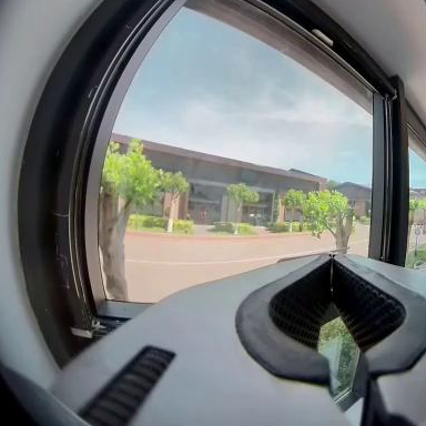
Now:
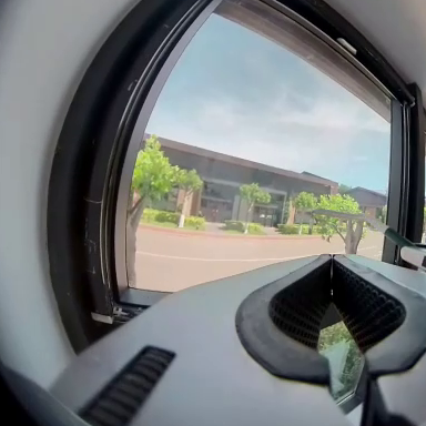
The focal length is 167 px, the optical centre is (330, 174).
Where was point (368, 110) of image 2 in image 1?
[353, 105]
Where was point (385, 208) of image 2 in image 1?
[370, 202]
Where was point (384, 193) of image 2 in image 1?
[370, 187]
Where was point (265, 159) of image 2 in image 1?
[251, 157]
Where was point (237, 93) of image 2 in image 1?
[220, 92]
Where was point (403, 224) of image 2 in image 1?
[388, 217]
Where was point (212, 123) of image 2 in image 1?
[195, 124]
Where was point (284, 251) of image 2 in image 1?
[276, 250]
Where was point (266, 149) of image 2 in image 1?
[252, 147]
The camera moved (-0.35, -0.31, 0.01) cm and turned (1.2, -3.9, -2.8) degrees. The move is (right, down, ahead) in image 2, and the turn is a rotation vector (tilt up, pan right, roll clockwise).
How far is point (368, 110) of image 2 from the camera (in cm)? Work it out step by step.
Same point in image 1: (353, 105)
Lens distortion: small
Corrected for the turn = (353, 105) rotated by (-1.2, 3.9, 2.8) degrees = (368, 110)
Disparity in x = 368 - 368 = 0 px, too small to triangulate
Depth by eye ≈ 64.5 cm
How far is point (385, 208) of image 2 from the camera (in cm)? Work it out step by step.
Same point in image 1: (370, 202)
Lens distortion: small
Corrected for the turn = (370, 202) rotated by (-1.2, 3.9, 2.8) degrees = (381, 208)
Disparity in x = 381 - 385 = -4 px, too small to triangulate
Depth by eye ≈ 69.0 cm
